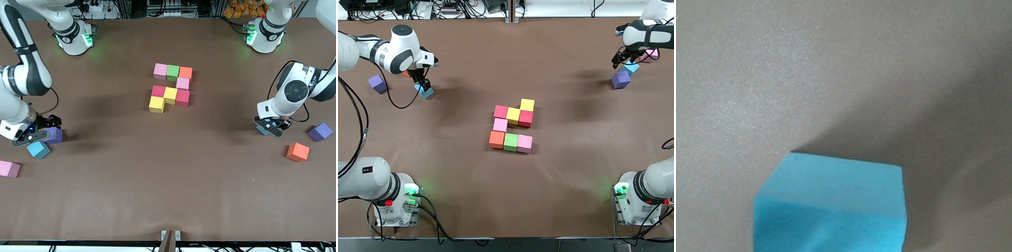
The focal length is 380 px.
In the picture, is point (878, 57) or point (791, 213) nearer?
point (791, 213)

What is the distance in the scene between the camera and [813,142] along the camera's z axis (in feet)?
0.656

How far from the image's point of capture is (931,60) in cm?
18.3

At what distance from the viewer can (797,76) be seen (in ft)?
0.630

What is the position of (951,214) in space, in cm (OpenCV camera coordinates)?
(5.9, 4.9, 20.1)

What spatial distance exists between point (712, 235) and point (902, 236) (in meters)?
0.131

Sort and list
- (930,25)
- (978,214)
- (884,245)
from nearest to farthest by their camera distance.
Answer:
(884,245) < (930,25) < (978,214)

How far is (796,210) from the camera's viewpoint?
0.146 meters

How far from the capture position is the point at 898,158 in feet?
0.647

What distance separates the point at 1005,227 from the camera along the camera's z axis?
20.0cm

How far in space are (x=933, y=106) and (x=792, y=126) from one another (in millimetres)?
74

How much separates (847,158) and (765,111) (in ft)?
0.164

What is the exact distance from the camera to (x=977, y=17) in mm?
176

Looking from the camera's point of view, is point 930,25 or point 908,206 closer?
point 930,25

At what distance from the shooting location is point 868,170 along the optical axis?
18.7 centimetres

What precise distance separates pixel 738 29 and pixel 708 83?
0.033 metres

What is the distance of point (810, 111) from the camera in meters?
0.196

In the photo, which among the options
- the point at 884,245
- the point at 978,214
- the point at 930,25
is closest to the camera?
the point at 884,245

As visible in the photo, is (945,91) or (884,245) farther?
(945,91)

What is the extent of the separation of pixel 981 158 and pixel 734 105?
0.132 meters

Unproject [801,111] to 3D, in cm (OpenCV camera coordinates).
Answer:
(-2.2, -0.7, 19.6)

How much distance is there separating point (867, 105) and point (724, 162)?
8.6 cm

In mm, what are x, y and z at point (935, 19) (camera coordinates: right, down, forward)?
(43, -50, 178)
